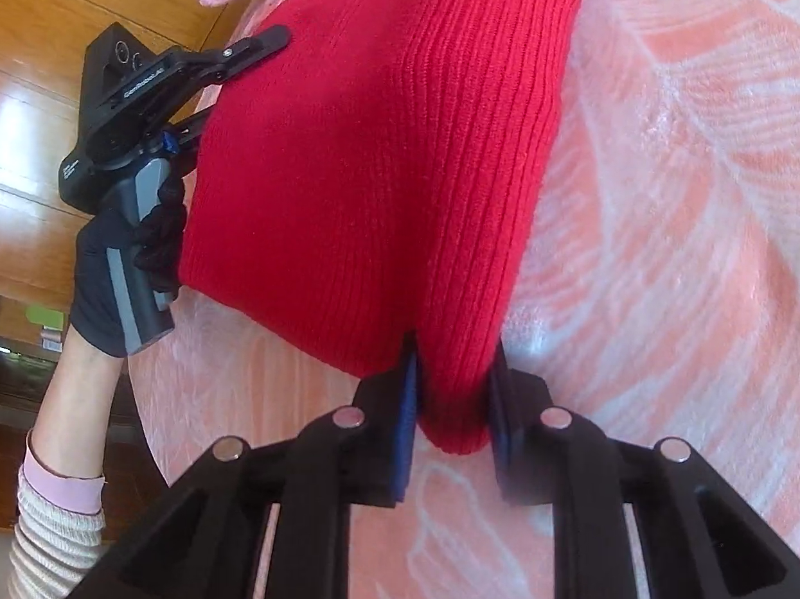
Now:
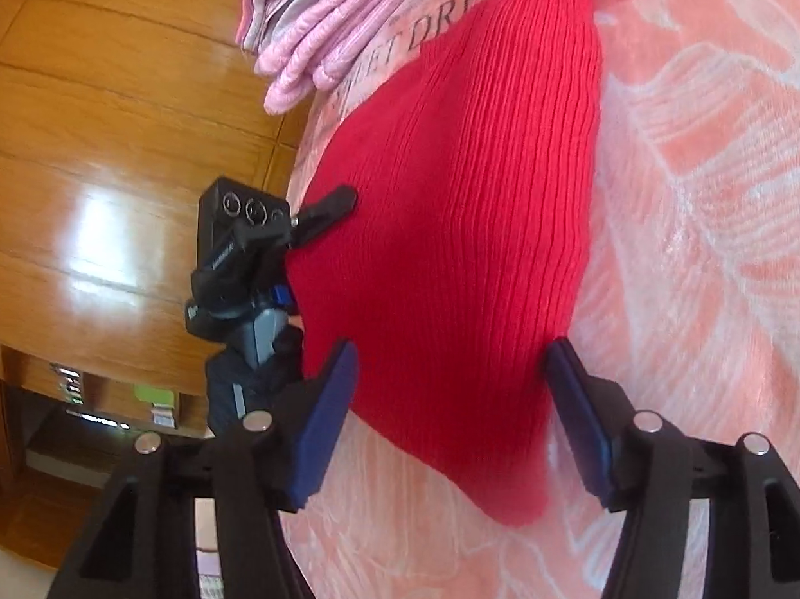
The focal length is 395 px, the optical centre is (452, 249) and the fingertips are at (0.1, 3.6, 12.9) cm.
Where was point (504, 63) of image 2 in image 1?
out of view
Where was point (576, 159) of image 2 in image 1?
[559, 23]
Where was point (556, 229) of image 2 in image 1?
[536, 80]
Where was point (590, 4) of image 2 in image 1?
out of view
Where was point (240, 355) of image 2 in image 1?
[118, 215]
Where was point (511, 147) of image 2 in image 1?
out of view
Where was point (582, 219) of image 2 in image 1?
[558, 85]
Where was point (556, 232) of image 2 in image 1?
[536, 83]
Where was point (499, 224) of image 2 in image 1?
[473, 61]
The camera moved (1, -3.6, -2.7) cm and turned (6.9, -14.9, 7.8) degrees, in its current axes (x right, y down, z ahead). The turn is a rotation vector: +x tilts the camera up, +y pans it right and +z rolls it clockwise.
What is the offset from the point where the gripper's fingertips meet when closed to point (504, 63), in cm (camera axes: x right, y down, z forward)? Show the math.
Same point in image 1: out of view, so can't triangulate
Depth by eye: about 14.2 cm
Right of the camera: about 2.0 cm
Down from the camera: about -7.3 cm
From the fingertips = (right, down, depth) - fingertips = (2.0, -7.3, 14.2) - (0.1, 3.6, 12.9) = (1.9, -10.9, 1.3) cm
If I closed now, would that point be between the fingertips? no
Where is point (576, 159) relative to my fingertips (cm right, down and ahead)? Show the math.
Same point in image 1: (559, 23)
Lens distortion: too large to triangulate
Depth by eye: about 13.9 cm
Right of the camera: about 4.6 cm
Down from the camera: about -3.3 cm
From the fingertips = (right, down, depth) - fingertips = (4.6, -3.3, 13.9) - (0.1, 3.6, 12.9) = (4.5, -6.9, 1.0) cm
If I closed now, would that point be between the fingertips? no
